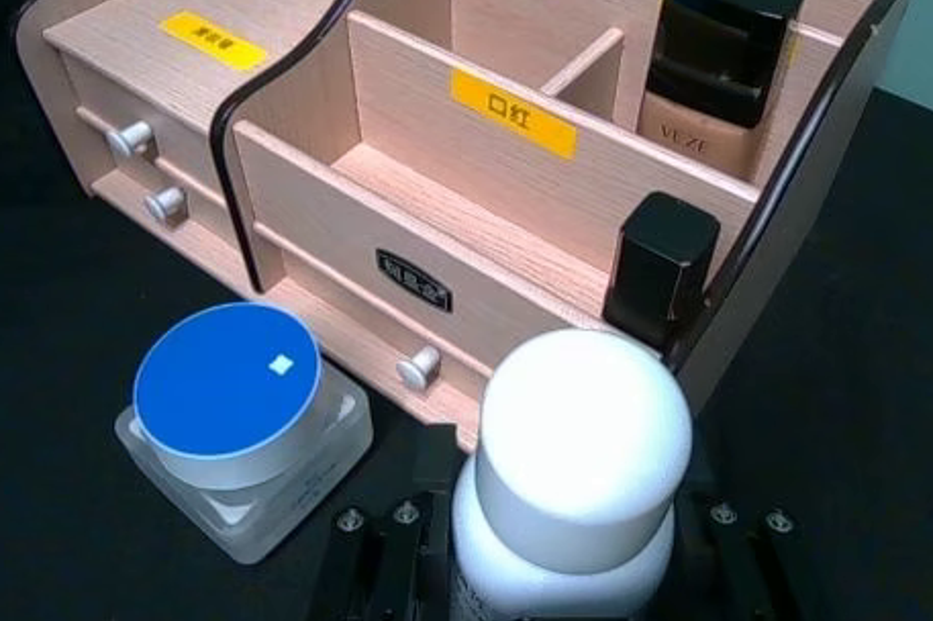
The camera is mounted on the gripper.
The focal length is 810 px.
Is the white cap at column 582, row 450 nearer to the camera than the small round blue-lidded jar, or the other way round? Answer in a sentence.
Of the two, the small round blue-lidded jar and the white cap at column 582, row 450, the one nearest the camera is the white cap.
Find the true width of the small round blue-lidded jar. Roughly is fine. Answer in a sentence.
From the image, the width of the small round blue-lidded jar is estimated at 0.05 meters.
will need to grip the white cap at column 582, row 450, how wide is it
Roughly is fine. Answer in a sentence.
The white cap at column 582, row 450 has a width of 0.03 meters.
